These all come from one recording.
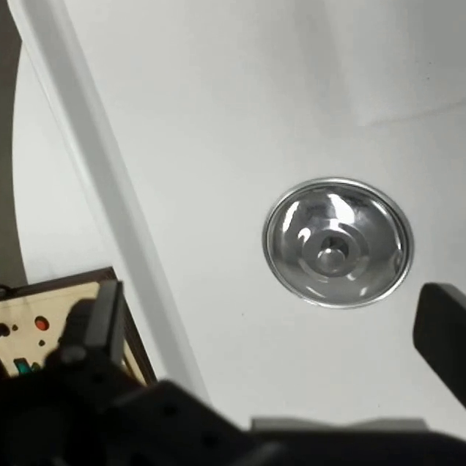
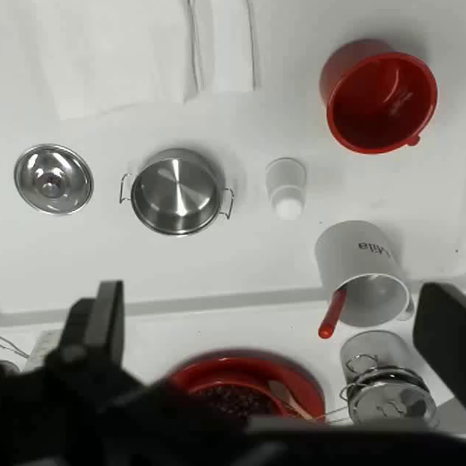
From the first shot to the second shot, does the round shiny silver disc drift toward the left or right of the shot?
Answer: Left.
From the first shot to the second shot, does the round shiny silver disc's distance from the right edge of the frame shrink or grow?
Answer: Grow.
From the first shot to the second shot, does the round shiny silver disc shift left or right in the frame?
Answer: Left.
